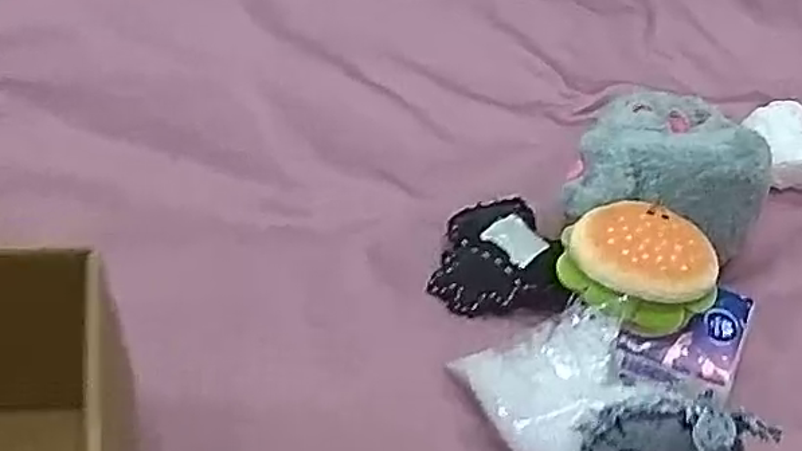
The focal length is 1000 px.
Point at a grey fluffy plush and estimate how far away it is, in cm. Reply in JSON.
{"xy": [665, 149], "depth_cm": 41.5}
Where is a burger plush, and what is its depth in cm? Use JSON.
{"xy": [642, 263], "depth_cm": 38.0}
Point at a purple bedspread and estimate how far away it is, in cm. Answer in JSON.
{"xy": [247, 99], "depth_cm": 48.3}
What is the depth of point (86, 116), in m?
0.458
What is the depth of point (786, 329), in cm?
43.3
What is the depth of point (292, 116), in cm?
48.1
